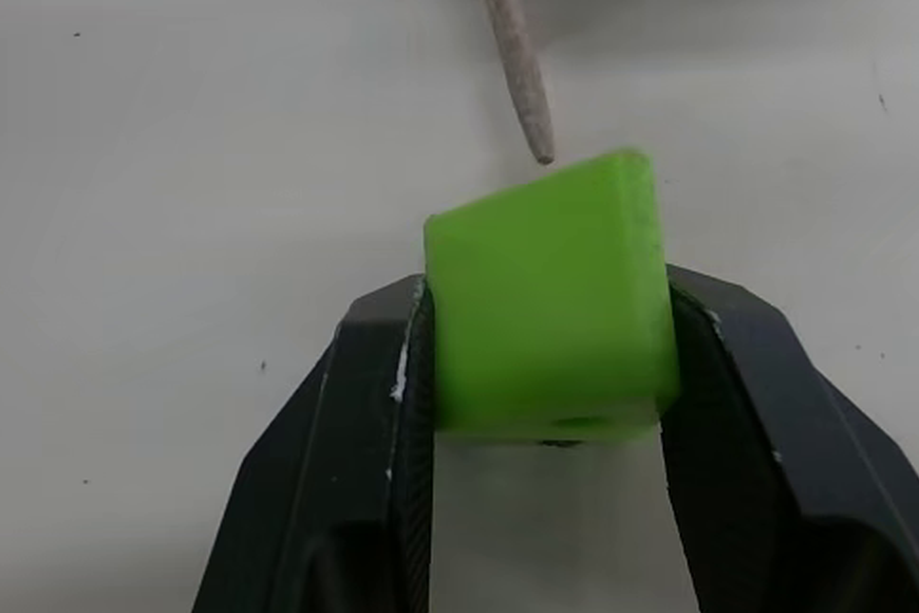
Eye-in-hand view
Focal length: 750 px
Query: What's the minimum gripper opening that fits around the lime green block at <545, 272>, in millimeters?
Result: About 27 millimeters.
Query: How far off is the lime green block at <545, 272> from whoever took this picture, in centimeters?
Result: That's 8.2 centimeters.
